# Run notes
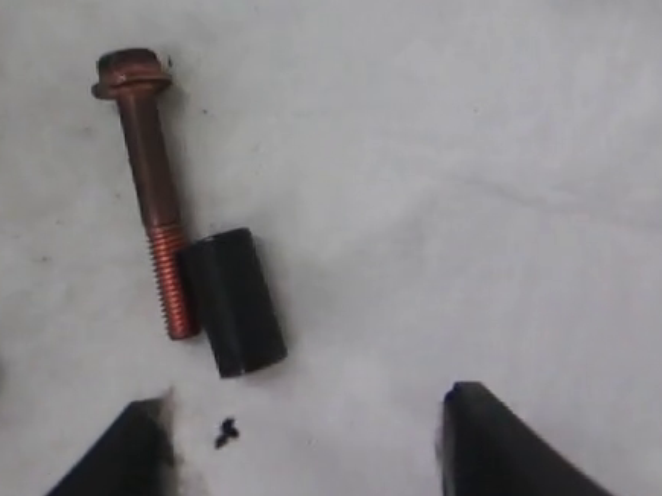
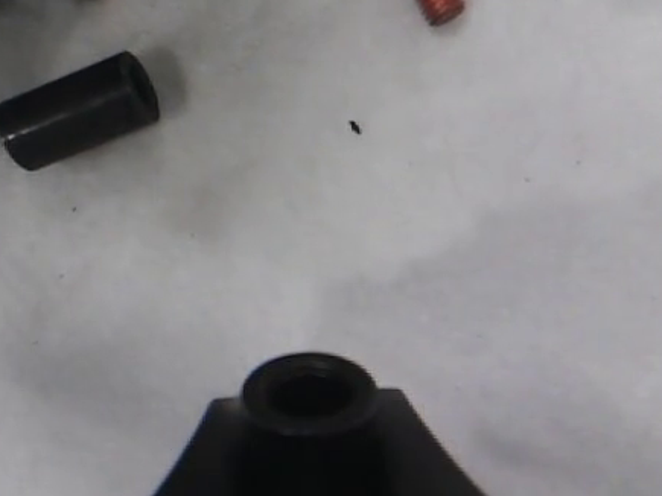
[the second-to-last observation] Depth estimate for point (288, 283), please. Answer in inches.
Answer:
6.8 in
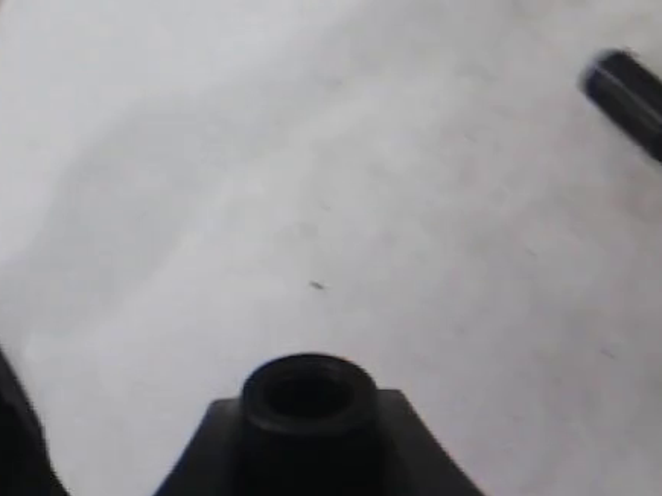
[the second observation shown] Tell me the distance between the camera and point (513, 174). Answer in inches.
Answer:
6.5 in
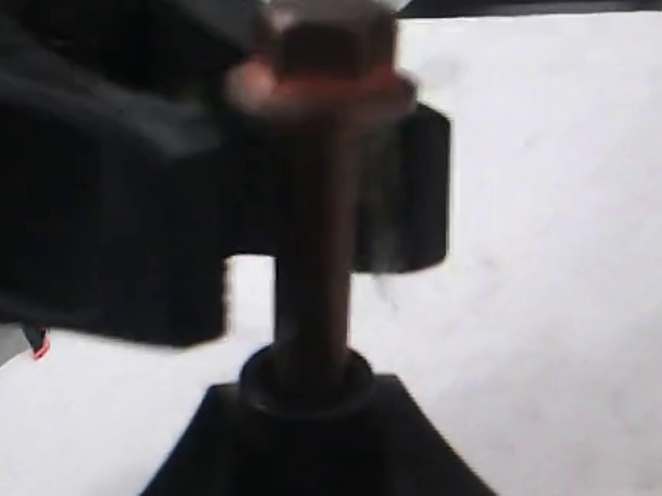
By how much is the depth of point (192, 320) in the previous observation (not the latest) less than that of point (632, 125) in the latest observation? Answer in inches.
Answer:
4.0 in
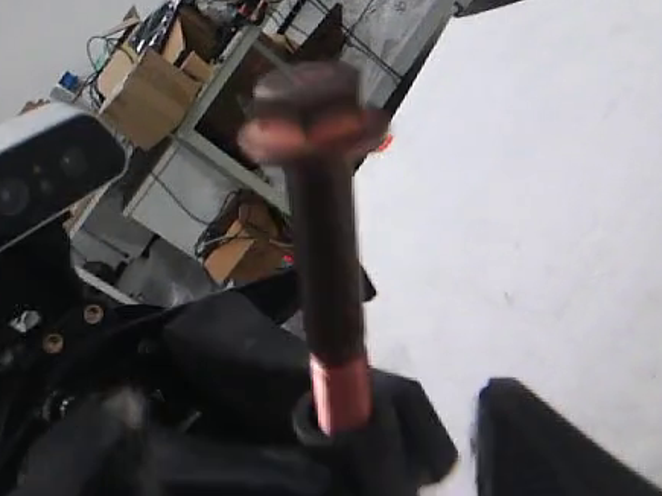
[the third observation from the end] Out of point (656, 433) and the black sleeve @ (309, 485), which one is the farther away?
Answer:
point (656, 433)
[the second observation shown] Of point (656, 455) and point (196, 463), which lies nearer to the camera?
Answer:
point (196, 463)
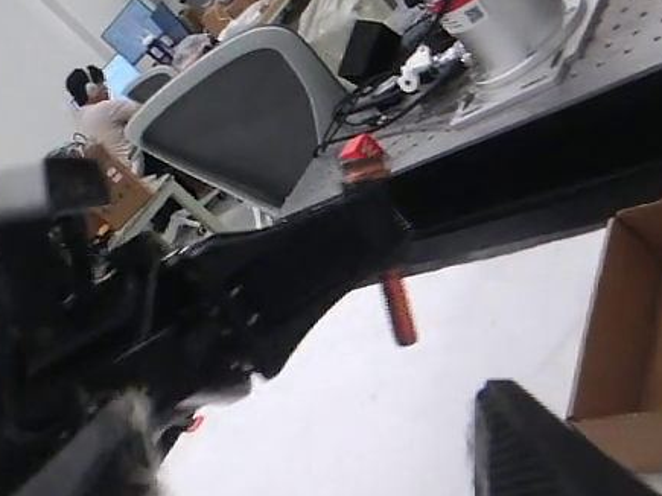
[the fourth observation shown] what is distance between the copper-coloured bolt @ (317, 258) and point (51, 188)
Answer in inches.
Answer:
1.8 in
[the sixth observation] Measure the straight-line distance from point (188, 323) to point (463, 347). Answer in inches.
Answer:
13.1 in
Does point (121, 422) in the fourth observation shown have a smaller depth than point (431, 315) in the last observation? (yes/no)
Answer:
yes
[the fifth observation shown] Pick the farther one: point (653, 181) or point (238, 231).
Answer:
point (238, 231)
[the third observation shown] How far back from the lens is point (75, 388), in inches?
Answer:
15.3 in
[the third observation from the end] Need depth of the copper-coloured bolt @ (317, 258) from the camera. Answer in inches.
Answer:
3.4 in
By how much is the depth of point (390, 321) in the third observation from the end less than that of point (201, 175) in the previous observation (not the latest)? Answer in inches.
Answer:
85.0 in
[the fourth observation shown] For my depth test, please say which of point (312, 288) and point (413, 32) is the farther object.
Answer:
point (413, 32)
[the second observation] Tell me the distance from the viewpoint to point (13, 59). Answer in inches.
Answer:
7.0 in
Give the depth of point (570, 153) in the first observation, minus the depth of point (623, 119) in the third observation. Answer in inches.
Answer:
-2.9 in
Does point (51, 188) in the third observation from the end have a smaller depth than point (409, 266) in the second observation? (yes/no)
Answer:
yes
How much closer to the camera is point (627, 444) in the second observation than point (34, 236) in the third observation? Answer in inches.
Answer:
12.4 in
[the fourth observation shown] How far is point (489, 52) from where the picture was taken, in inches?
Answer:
24.0 in
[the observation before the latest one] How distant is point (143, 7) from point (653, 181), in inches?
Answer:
133.8 in
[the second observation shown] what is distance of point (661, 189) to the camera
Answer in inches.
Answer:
6.4 in
